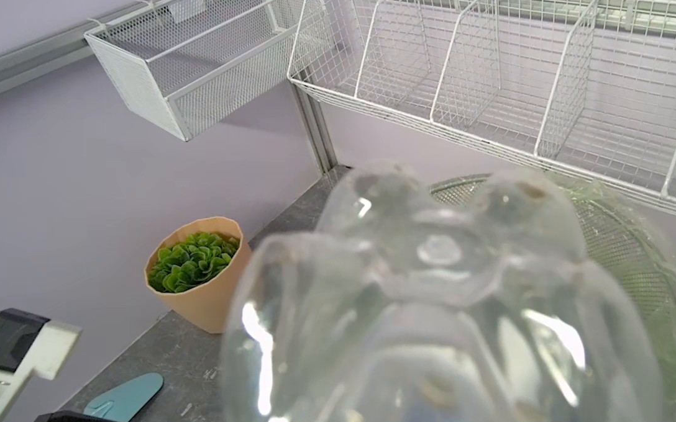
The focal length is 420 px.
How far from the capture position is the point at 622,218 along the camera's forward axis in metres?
0.300

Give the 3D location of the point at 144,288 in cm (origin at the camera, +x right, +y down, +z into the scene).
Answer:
(-29.3, 11.4, 75.7)

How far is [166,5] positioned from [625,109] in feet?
2.020

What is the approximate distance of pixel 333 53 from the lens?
70.1cm

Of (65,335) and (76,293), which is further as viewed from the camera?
(76,293)

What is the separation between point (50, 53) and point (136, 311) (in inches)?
14.62

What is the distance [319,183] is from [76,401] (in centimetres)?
49.8

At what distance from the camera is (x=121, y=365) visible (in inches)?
28.68

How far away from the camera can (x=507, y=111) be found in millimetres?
543

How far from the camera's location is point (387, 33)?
2.001ft

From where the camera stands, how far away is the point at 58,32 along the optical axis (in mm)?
595

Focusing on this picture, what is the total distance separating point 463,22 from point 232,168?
487 mm

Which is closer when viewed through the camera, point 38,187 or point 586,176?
point 586,176

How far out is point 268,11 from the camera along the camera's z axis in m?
0.717

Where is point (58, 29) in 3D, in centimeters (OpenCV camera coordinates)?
(-32.8, -20.9, 59.5)

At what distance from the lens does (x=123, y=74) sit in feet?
1.881

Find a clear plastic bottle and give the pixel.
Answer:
(436,389)
